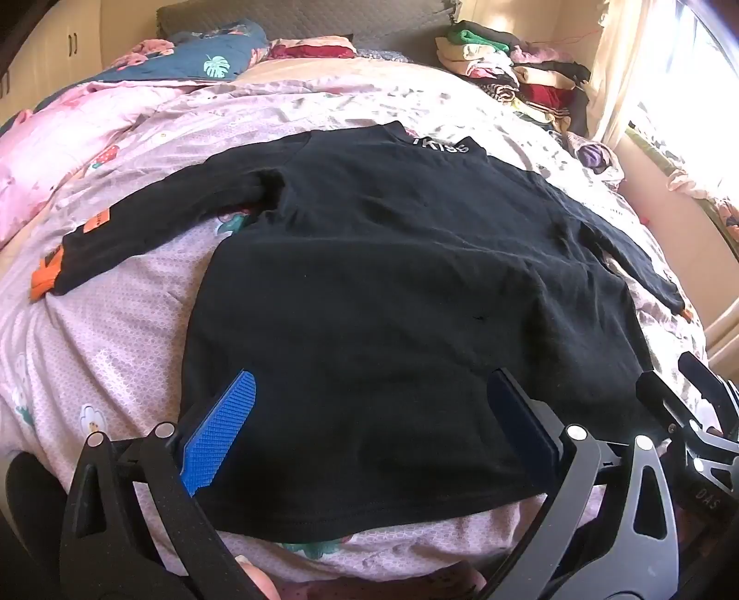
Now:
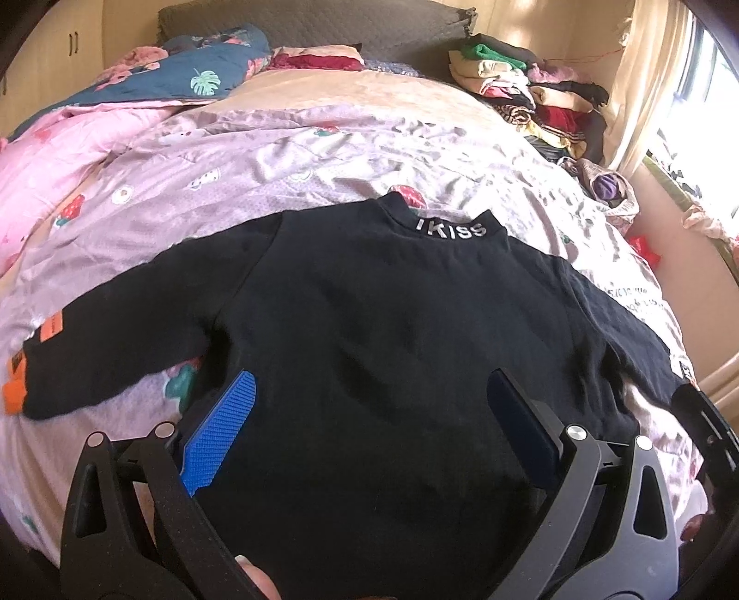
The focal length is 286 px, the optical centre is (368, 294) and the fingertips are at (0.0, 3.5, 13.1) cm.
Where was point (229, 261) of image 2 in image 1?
[272, 154]
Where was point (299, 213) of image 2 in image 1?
[325, 132]
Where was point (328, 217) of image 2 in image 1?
[346, 134]
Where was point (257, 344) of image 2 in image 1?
[300, 193]
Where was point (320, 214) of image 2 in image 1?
[340, 132]
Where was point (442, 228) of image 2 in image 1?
[433, 143]
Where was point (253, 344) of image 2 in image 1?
[298, 193]
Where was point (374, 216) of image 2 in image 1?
[381, 134]
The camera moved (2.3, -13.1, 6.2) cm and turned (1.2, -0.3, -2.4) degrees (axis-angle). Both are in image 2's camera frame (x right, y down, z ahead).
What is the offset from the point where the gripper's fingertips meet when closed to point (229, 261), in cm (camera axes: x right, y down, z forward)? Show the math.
In image 1: (272, 154)
Lens distortion: too large to triangulate
Depth: about 23.1 cm
Right of the camera: about -12.4 cm
Down from the camera: about -3.0 cm
From the fingertips = (right, down, depth) - fingertips = (-12.4, -3.0, 23.1) - (0.0, 3.5, 13.1) = (-12.4, -6.5, 10.0) cm
Would the fingertips close on that exact spot? no
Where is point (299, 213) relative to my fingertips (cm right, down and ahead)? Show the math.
In image 1: (325, 132)
Lens distortion: too large to triangulate
Depth: about 28.1 cm
Right of the camera: about -7.1 cm
Down from the camera: about -8.4 cm
From the fingertips = (right, down, depth) - fingertips = (-7.1, -8.4, 28.1) - (0.0, 3.5, 13.1) = (-7.1, -11.9, 15.0) cm
Would the fingertips close on that exact spot? no
